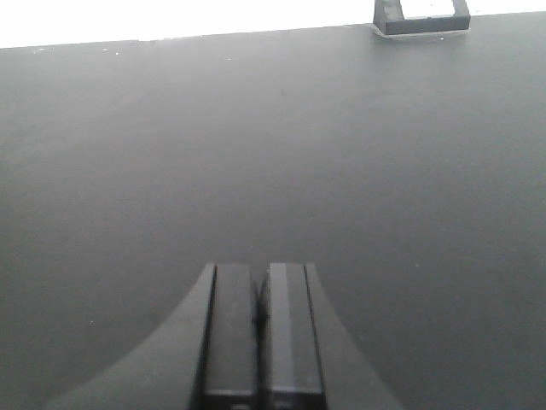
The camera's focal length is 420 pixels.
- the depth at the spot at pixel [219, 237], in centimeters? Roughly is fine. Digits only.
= 33
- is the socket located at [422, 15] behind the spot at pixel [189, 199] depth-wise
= yep
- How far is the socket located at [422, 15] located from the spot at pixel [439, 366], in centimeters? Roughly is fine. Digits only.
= 68
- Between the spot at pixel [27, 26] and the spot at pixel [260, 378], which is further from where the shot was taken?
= spot at pixel [27, 26]
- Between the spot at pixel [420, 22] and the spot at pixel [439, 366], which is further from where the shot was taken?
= spot at pixel [420, 22]
